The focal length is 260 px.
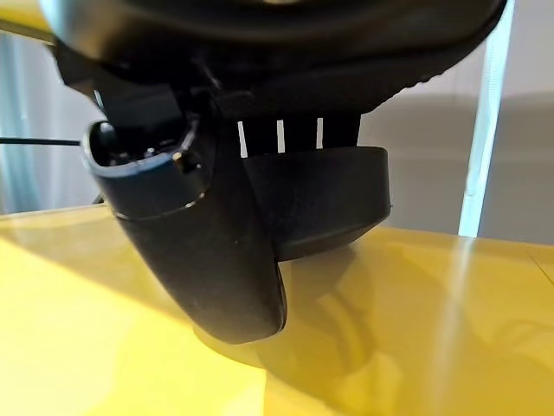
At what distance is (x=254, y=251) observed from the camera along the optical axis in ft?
0.219

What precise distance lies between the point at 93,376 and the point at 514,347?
0.602ft

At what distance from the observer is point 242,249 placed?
6.4 centimetres

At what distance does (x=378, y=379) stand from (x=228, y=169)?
0.100 m

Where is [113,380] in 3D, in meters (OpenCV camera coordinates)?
(-0.068, 0.068, 0.108)

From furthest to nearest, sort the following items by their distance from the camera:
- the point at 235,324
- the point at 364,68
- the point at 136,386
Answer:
1. the point at 136,386
2. the point at 235,324
3. the point at 364,68

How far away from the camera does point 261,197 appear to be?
7.7 cm

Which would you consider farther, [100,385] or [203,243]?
[100,385]

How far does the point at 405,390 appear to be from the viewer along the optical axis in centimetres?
9.7

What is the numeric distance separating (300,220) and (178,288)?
39 mm

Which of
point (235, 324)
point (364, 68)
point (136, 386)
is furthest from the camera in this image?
point (136, 386)

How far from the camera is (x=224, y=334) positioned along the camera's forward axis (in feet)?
0.254

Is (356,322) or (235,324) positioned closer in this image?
(235,324)

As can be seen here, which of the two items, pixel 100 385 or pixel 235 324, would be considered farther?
pixel 100 385

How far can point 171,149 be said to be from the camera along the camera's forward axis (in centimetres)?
5.0

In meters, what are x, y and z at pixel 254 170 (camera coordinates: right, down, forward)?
(-0.007, -0.014, 0.078)

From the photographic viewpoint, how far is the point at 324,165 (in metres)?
0.086

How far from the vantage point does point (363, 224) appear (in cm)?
9.5

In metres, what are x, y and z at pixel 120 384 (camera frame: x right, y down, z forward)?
(-0.064, 0.068, 0.106)

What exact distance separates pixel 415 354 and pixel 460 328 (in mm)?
34

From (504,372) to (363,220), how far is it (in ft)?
0.278

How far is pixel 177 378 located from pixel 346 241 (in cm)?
9.0

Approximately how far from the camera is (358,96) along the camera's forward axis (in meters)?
0.062
